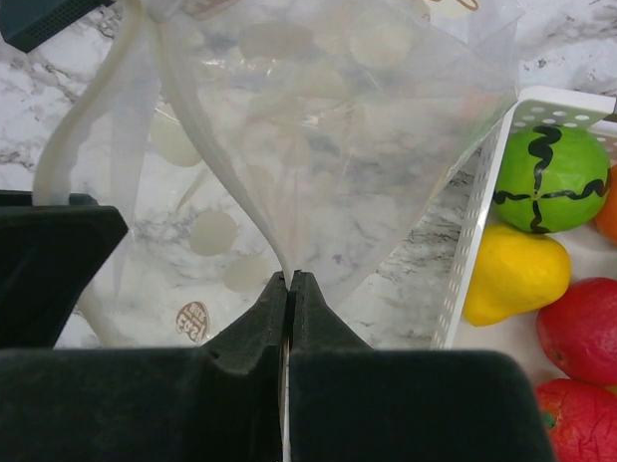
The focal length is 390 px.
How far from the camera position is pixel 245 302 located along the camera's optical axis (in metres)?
0.372

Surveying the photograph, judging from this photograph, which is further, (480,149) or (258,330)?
(480,149)

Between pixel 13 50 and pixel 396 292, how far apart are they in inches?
18.24

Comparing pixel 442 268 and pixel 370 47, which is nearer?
pixel 370 47

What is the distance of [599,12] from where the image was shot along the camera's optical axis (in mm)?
325

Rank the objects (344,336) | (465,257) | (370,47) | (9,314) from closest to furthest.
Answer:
(344,336)
(9,314)
(370,47)
(465,257)

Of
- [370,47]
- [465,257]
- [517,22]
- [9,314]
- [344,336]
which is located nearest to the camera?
[344,336]

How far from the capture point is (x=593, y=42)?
32.6 centimetres

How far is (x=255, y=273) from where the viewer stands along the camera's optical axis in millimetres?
371

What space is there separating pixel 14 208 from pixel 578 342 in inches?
12.67

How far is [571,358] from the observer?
0.274 metres

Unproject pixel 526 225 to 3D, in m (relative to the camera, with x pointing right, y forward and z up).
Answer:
(0.157, 0.278, 0.004)

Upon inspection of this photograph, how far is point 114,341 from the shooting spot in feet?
1.293

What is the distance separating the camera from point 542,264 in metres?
0.270

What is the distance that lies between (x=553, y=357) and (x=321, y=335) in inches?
11.36

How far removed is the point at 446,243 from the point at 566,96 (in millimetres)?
144

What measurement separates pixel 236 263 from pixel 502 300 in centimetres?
23.1

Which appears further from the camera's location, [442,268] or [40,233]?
[442,268]

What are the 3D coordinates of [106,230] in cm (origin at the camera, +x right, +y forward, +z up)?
(-6.9, 13.2, 0.0)

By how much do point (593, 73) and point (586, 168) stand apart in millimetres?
135

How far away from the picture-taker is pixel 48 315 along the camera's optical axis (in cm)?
11.8

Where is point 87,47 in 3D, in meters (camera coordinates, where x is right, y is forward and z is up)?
(-0.226, 0.396, 0.187)

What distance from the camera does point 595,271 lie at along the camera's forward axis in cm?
32.2
